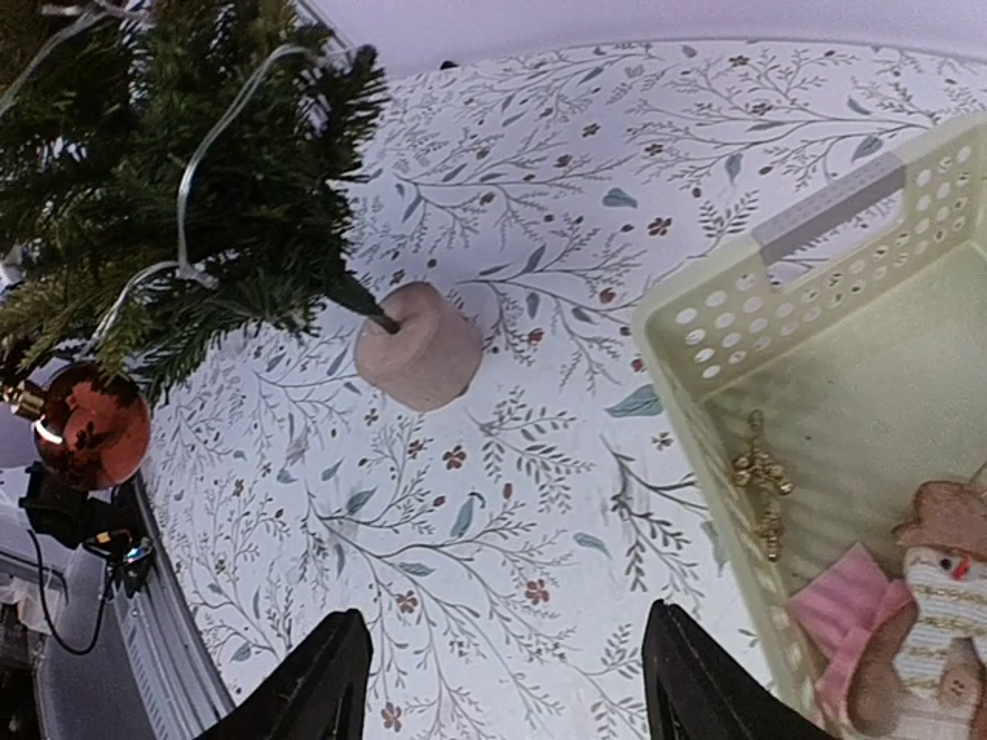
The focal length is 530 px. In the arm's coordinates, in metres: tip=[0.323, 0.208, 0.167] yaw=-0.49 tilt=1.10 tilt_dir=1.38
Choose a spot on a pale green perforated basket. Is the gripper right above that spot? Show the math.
Pale green perforated basket: pixel (858, 358)
Spot straight below the gripper: (678, 643)
Error right in the picture ≈ 0.116 m
Error up in the picture ≈ 0.113 m
Picture right, in the arm's axes = (cos(yaw), sin(yaw)) = (cos(-0.49), sin(-0.49)) = (0.882, -0.471)
Picture up, in the arm's axes = (-sin(yaw), cos(yaw)) = (0.471, 0.882)
Move = error right × picture right + error up × picture up = 0.116 × (0.882, -0.471) + 0.113 × (0.471, 0.882) = (0.156, 0.045) m
New position = tip + move = (0.323, 0.208) + (0.156, 0.045) = (0.479, 0.253) m
Length of the move = √(0.156² + 0.045²) = 0.162 m
Lined up (within 0.02 m)? 0.162 ≥ 0.02, so no
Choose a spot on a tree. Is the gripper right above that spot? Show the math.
Tree: pixel (104, 127)
Spot straight below the gripper: (678, 643)
Error right in the picture ≈ -0.115 m
Error up in the picture ≈ 0.158 m
Picture right, in the arm's axes = (cos(yaw), sin(yaw)) = (cos(-0.49), sin(-0.49)) = (0.882, -0.471)
Picture up, in the arm's axes = (-sin(yaw), cos(yaw)) = (0.471, 0.882)
Move = error right × picture right + error up × picture up = -0.115 × (0.882, -0.471) + 0.158 × (0.471, 0.882) = (-0.027, 0.194) m
New position = tip + move = (0.323, 0.208) + (-0.027, 0.194) = (0.296, 0.402) m
Length of the move = √((-0.027)² + 0.194²) = 0.196 m
Lined up (within 0.02 m)? 0.196 ≥ 0.02, so no
